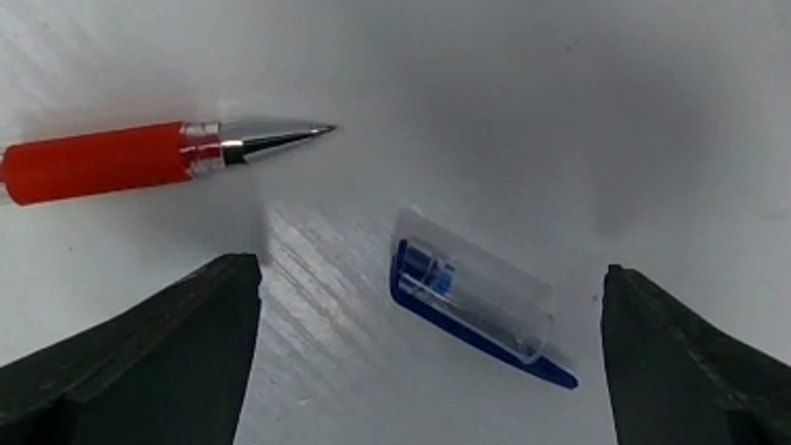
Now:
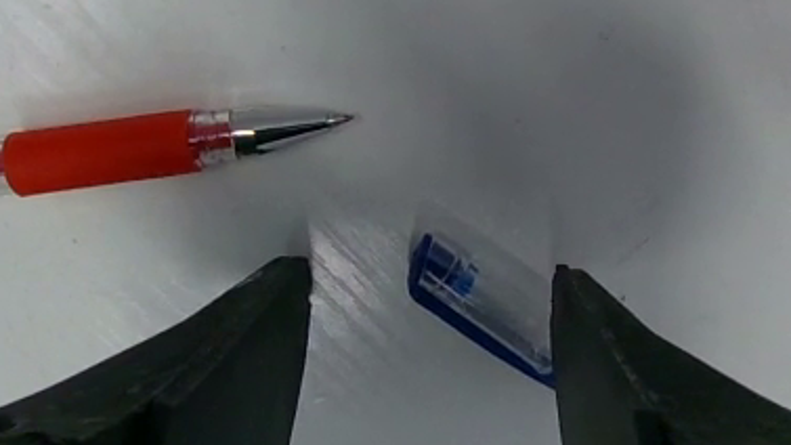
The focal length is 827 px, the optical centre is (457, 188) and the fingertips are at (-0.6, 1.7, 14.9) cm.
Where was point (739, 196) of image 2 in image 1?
[706, 200]
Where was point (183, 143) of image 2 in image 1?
[175, 153]
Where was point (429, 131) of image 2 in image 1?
[408, 140]
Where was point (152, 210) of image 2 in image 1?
[144, 219]
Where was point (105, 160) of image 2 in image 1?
[101, 170]
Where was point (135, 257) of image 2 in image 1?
[128, 263]
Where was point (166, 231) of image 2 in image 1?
[159, 239]
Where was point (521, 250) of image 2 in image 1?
[501, 250]
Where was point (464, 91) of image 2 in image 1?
[444, 102]
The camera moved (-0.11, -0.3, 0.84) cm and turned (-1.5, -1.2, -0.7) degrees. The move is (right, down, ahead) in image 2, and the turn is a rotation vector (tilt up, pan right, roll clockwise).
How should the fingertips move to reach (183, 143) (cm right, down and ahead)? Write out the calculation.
Same point in image 1: (175, 153)
Lens distortion: small
With the camera's turn undone = (175, 153) rotated by (1.5, 1.2, 0.7) degrees = (194, 128)
Parallax in y = 128 − 143 = -15 px
Pixels from centre = 128 − 188 = -60 px
Depth = (focal length × move down − pixels from centre × move ahead) / parallax = (827 × (-0.3) − (-60) × 0.84) / (-15) = (-248.1 − (-50.4)) / (-15) = -197.7 / (-15) = 13.2 cm
Right of the camera = (x − centre x) × depth / focal length = (183 − 457) × 13.2 / 827 = -4.4 cm
Down from the camera = (y − centre y) × depth / focal length = (143 − 188) × 13.2 / 827 = -0.7 cm
From the fingertips = (right, down, depth) − fingertips = (-4.4, -0.7, 13.2) − (-0.6, 1.7, 14.9) = (-3.8, -2.4, -1.7) cm
Between the fingers? no
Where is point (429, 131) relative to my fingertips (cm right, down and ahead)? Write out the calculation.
Same point in image 1: (408, 140)
Lens distortion: small
With the camera's turn undone = (408, 140) rotated by (1.5, 1.2, 0.7) degrees = (426, 118)
Parallax in y = 118 − 131 = -13 px
Pixels from centre = 118 − 188 = -70 px
Depth = (focal length × move down − pixels from centre × move ahead) / parallax = (827 × (-0.3) − (-70) × 0.84) / (-13) = (-248.1 − (-58.8)) / (-13) = -189.3 / (-13) = 14.6 cm
Right of the camera = (x − centre x) × depth / focal length = (429 − 457) × 14.6 / 827 = -0.5 cm
Down from the camera = (y − centre y) × depth / focal length = (131 − 188) × 14.6 / 827 = -1.0 cm
From the fingertips = (right, down, depth) − fingertips = (-0.5, -1.0, 14.6) − (-0.6, 1.7, 14.9) = (0.1, -2.7, -0.3) cm
Between the fingers? no
